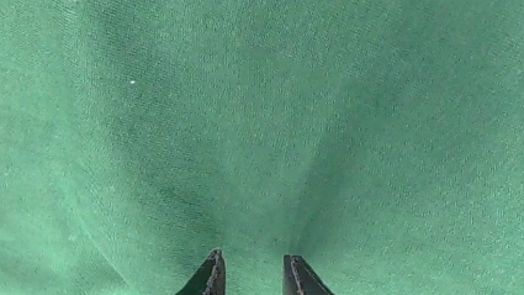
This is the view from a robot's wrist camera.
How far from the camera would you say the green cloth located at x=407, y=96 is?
approximately 123 mm
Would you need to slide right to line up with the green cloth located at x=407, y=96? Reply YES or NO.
YES
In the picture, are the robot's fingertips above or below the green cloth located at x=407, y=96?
below
